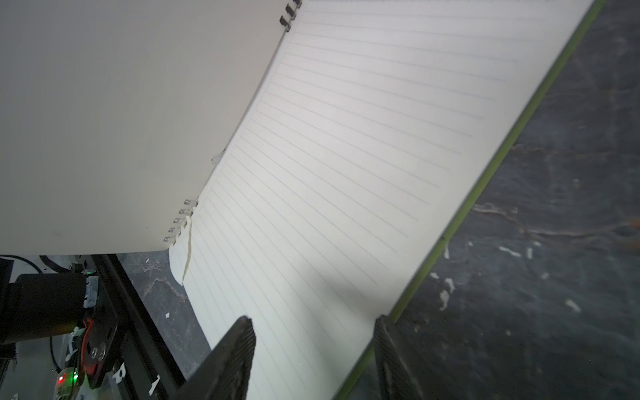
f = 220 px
On the wrist cam picture, the top lined page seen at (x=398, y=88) is away from where the fingers aim, vertically, by 8.4 centimeters up.
From the hand's current position, the top lined page is to the right.
